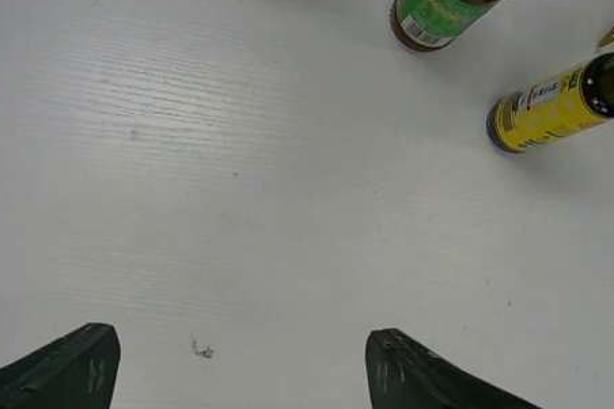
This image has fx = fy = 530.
Q: how far are the fingertips from the small bottle @ column 601, row 90? In cm, please.
Approximately 26.5cm.
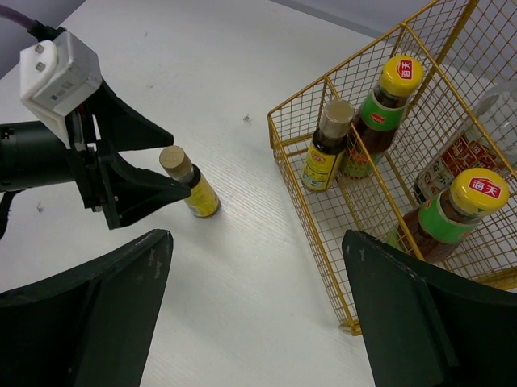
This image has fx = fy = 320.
Q: how far are the fingertips from the green label @ column 383, row 118? In cm, please.
Approximately 20.7cm.
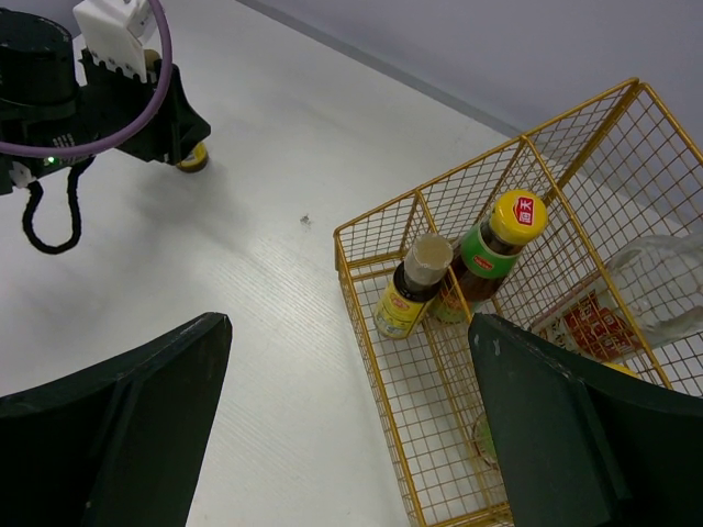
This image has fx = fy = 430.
Q: how far are the fingertips from the white-red label @ column 523, row 209? In cm, please.
Approximately 16.1cm.
